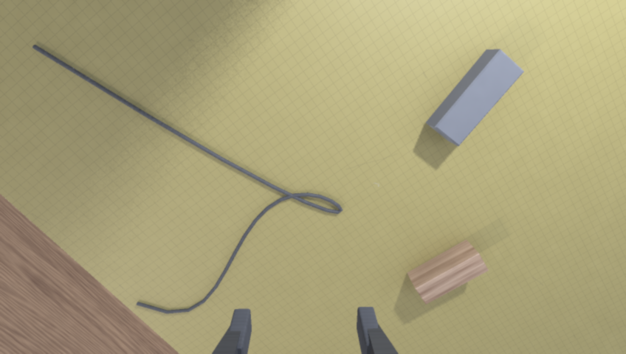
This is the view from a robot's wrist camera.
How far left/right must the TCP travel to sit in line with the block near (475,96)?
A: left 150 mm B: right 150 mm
B
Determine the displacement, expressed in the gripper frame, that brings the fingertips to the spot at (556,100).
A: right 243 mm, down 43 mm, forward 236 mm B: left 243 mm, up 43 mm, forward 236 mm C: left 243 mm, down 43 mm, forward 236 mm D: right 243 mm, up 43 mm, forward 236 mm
D
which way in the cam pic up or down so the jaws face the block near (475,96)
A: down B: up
B
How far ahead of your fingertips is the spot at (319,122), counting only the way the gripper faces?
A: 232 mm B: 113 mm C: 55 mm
A
